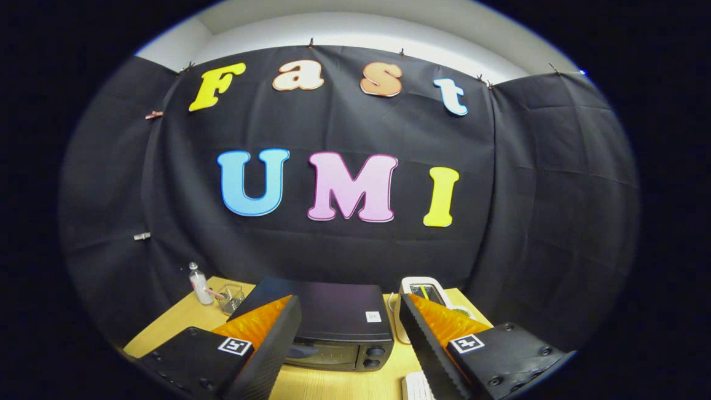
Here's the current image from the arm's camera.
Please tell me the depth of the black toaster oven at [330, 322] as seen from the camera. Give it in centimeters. About 30.1 centimeters.
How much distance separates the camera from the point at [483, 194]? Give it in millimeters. 946 millimeters, roughly.
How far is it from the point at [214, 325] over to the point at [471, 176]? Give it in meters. It comes to 1.310 meters.
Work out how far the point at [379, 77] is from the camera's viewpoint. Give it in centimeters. Roughly 82.0 centimeters.
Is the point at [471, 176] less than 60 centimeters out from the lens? No
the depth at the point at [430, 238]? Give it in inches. 35.8 inches.
